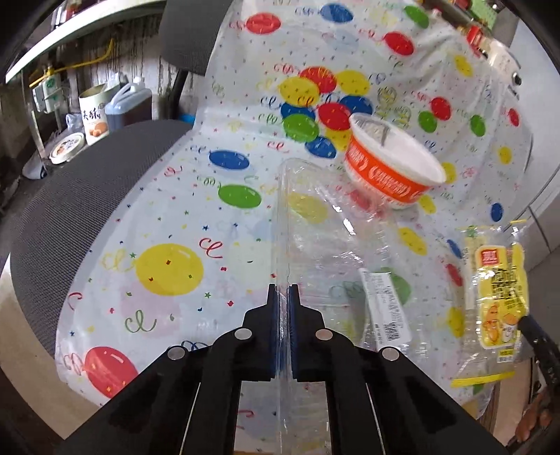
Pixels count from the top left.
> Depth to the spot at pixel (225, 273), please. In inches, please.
6.1in
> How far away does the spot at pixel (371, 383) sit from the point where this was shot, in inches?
2.4in
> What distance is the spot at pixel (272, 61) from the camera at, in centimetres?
22.4cm
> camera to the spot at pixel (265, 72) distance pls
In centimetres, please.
23.6cm
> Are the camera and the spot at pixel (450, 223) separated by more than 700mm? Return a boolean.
false
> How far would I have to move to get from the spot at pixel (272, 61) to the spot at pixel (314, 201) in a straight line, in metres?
0.210m
